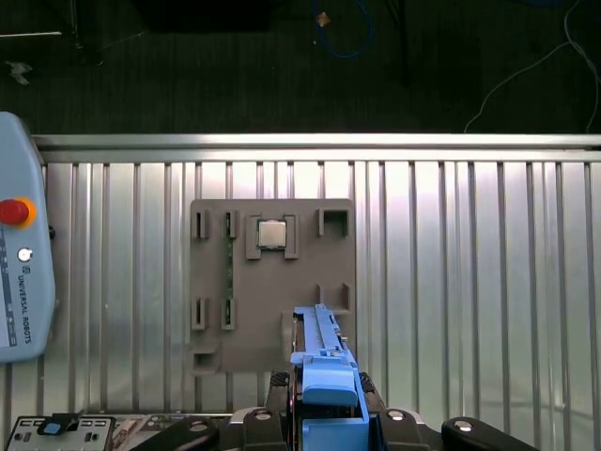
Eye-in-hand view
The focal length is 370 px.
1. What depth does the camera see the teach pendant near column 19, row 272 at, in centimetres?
The camera is 43 cm from the teach pendant near column 19, row 272.
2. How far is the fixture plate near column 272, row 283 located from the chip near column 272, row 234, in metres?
Estimated: 0.06 m.
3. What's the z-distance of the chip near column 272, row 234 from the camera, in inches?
18 in, roughly.
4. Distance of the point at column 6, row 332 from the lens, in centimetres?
It's 43 cm away.
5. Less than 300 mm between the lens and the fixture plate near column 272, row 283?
Nope
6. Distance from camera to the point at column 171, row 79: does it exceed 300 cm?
Nope
